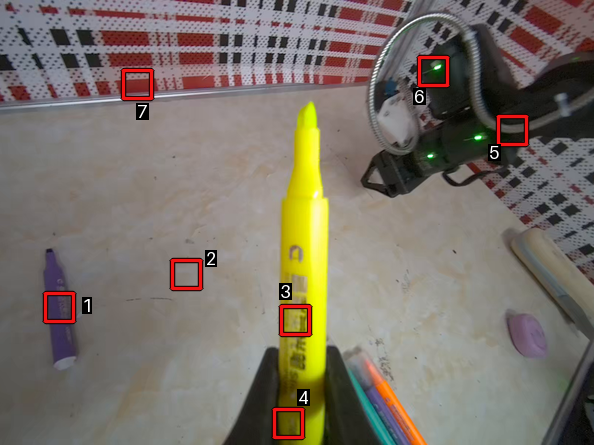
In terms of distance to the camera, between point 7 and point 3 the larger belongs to point 7.
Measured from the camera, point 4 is 6.1 cm away.
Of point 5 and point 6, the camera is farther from point 6.
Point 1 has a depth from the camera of 24.8 cm.
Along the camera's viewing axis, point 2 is 30.8 cm out.
